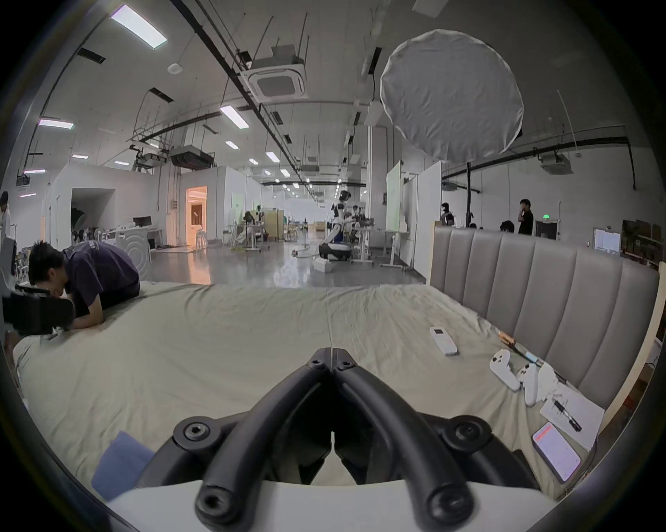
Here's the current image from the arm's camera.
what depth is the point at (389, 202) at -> about 4.21 m
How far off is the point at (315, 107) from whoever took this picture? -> about 5.13 m
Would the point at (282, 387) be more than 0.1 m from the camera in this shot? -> no
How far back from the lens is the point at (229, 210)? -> about 6.35 m
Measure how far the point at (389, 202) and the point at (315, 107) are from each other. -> about 4.37 m
